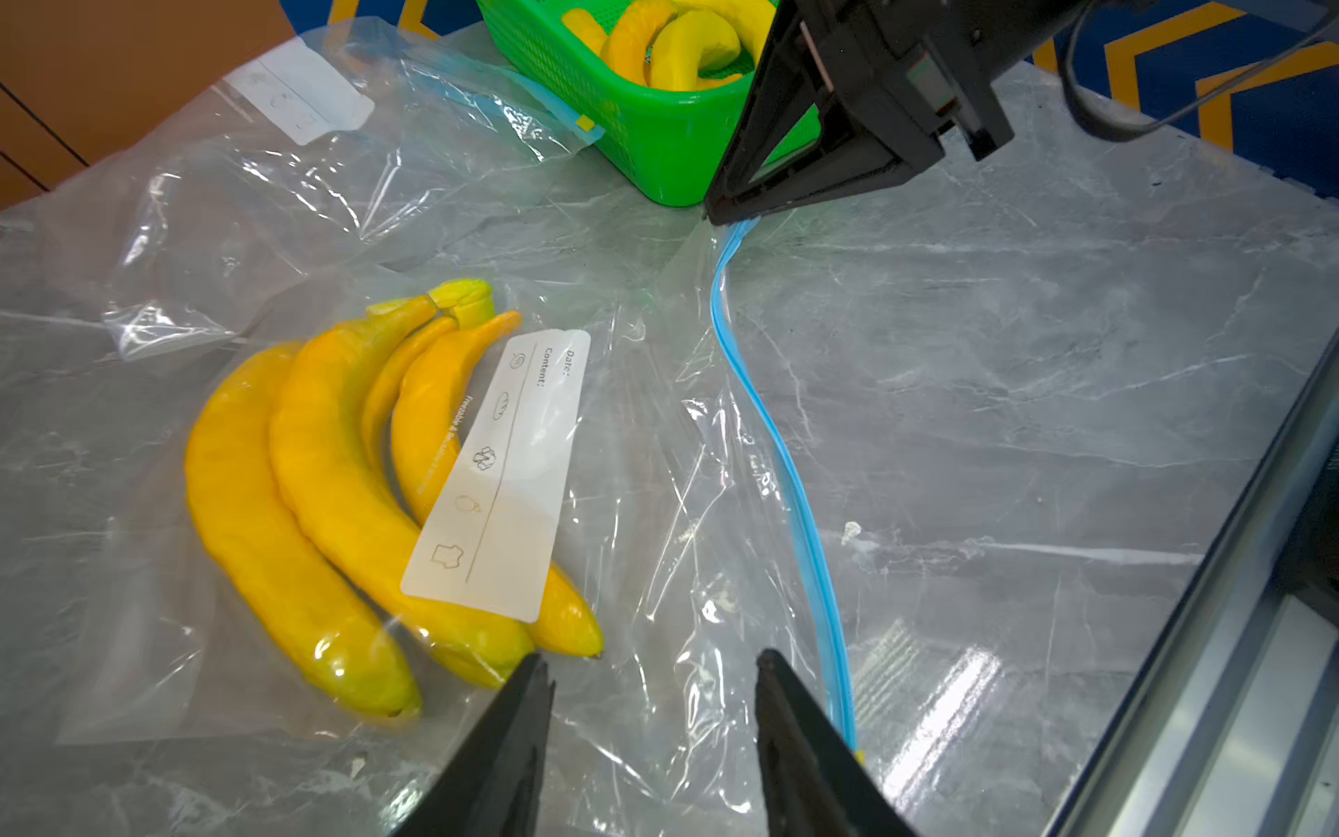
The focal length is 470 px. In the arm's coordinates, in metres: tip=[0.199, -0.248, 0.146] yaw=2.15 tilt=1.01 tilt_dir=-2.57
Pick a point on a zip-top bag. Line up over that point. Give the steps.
Zip-top bag: at (500, 471)
Where the gripper would land: (653, 693)
Error right in the image ~ -0.069 m
Error up in the image ~ 0.080 m
Image right, in the arm's axes = (cos(yaw), sin(yaw)) = (cos(2.15), sin(2.15)) = (-0.547, 0.837)
Image up, in the arm's axes = (-sin(yaw), cos(yaw)) = (-0.837, -0.547)
Move = error right * image right + error up * image up = -0.069 * (-0.547, 0.837) + 0.080 * (-0.837, -0.547) = (-0.029, -0.102) m
Target = tip + move = (0.199, -0.248) + (-0.029, -0.102) = (0.170, -0.350) m
Length of the move = sqrt((-0.029)**2 + (-0.102)**2) = 0.106 m
Already lined up (within 0.02 m)? 0.106 >= 0.02, so no
